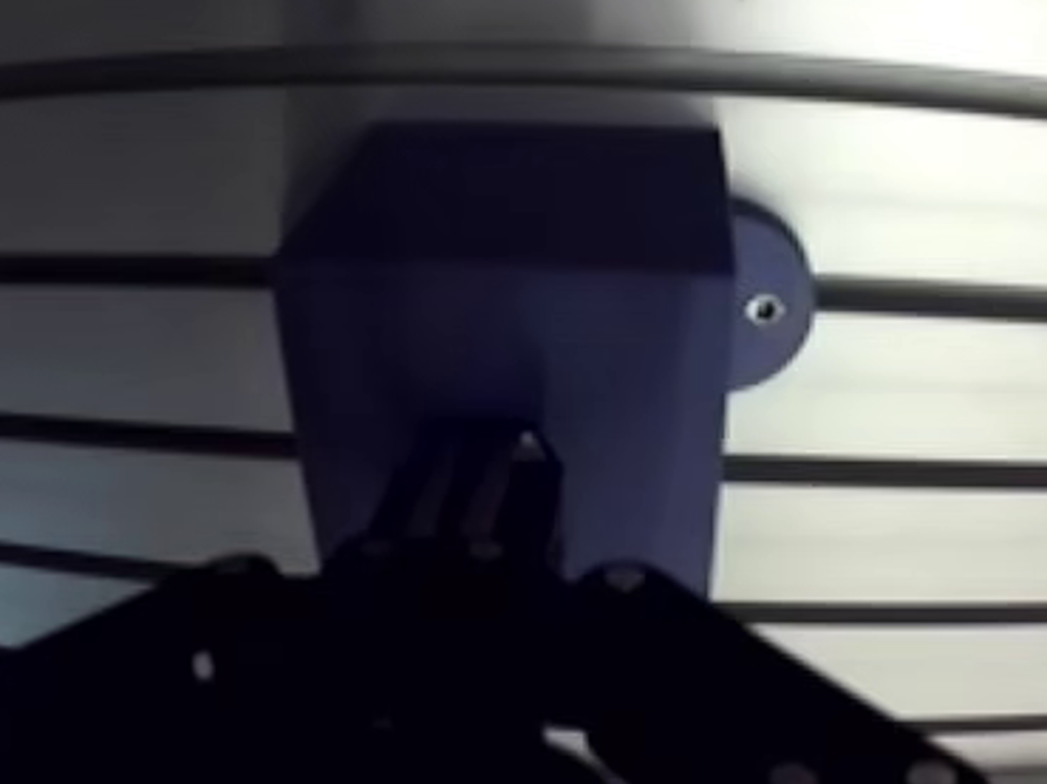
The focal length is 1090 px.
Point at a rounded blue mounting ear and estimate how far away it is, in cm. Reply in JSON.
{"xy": [773, 315], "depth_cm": 23.4}
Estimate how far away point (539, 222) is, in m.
0.18
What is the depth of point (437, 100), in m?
0.22
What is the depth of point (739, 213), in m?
0.23
